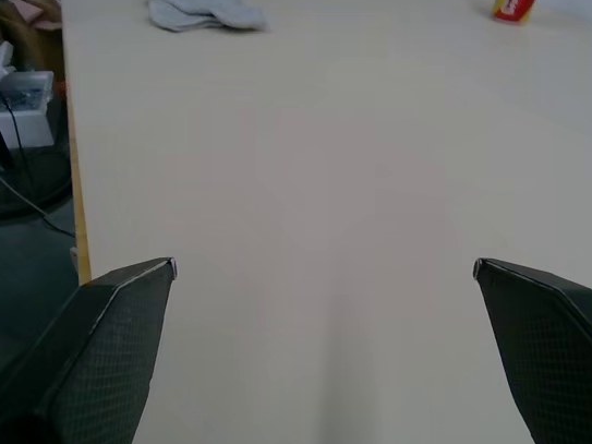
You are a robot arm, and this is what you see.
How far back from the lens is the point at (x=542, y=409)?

roughly 7.3 cm

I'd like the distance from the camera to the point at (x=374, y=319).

roughly 18.9 cm

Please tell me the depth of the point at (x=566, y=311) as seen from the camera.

roughly 6.8 cm

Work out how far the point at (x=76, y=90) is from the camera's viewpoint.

roughly 36.1 cm

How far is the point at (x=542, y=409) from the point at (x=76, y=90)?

roughly 39.1 cm

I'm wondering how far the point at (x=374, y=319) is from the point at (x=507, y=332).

roughly 10.3 cm

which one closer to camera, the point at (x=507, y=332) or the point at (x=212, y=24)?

the point at (x=507, y=332)

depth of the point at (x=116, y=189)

roughly 25.8 cm

